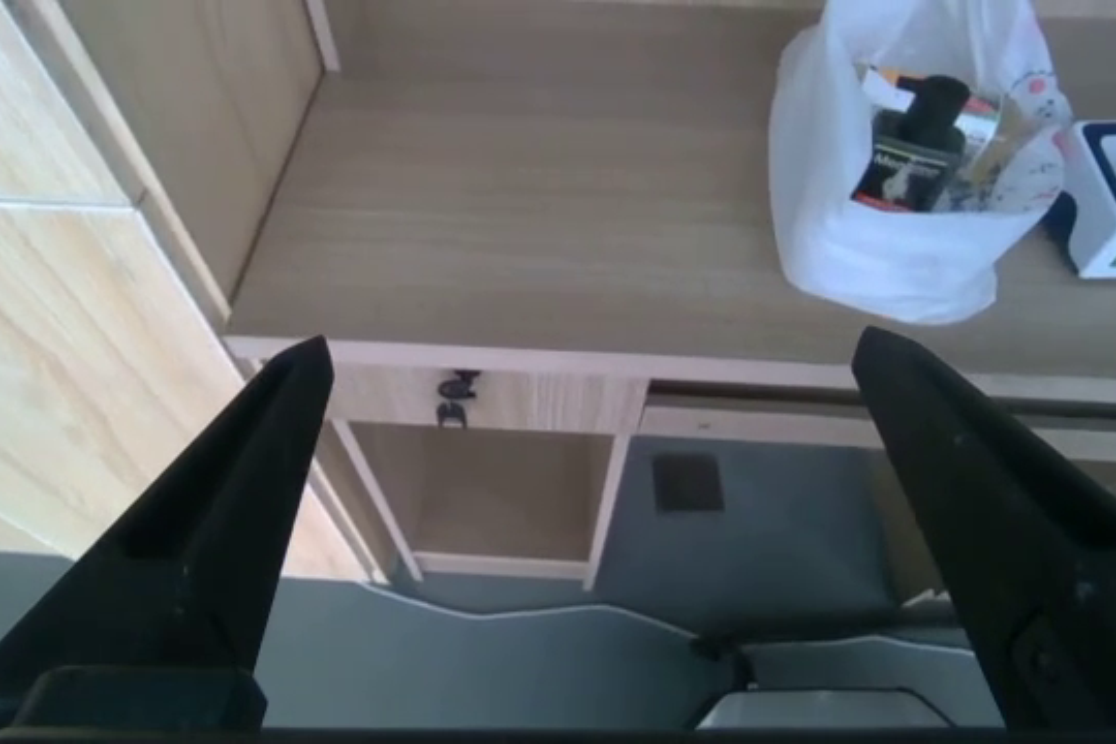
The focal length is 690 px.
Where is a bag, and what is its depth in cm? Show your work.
Pixel: (895, 265)
Edges: (769, 162), (1063, 162)
Apparent span = 1063 − 769 = 294 px
Real span ≈ 20.2 cm
Depth = focal length × real span ÷ apparent span = 690 × 20.2 ÷ 294 = 47.4 cm
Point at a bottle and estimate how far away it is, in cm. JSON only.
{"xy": [920, 143], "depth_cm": 47.1}
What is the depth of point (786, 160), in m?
0.49
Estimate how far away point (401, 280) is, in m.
0.53
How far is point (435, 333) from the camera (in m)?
0.50
